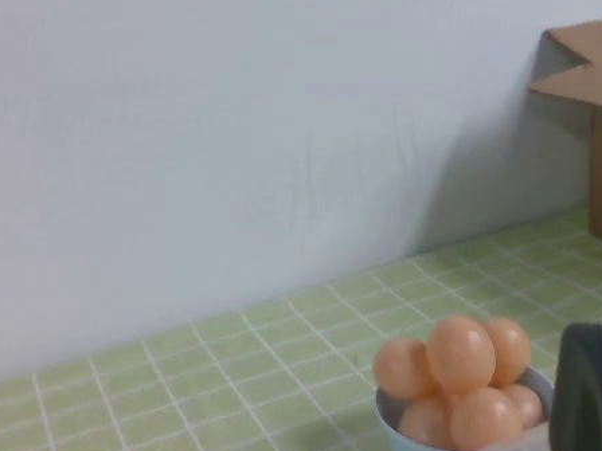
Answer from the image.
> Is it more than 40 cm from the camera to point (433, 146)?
yes
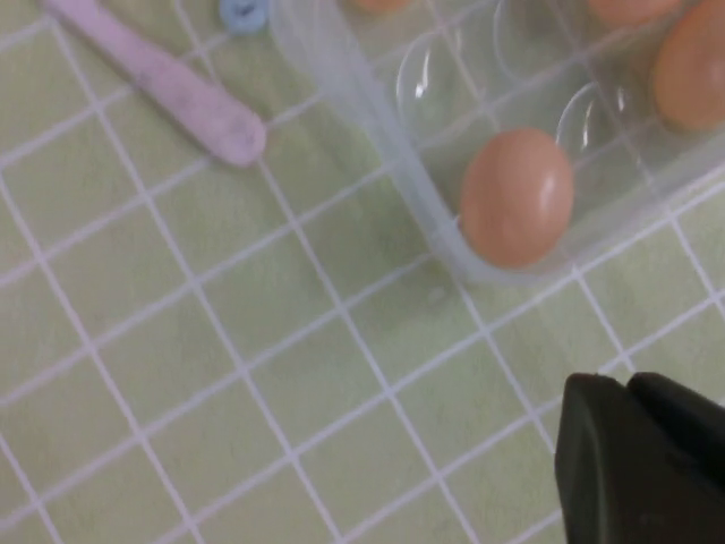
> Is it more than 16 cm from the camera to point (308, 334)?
yes
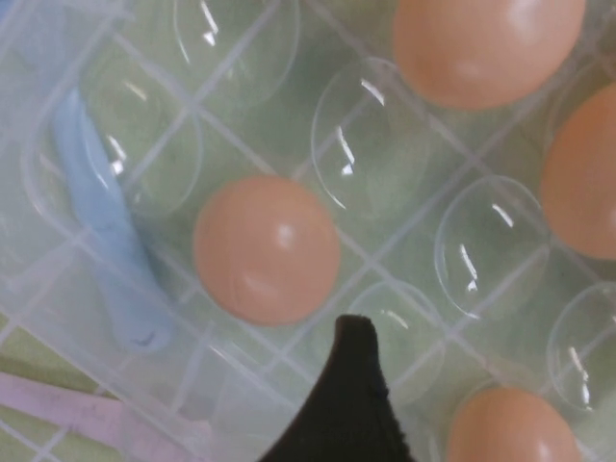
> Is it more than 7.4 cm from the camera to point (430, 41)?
yes
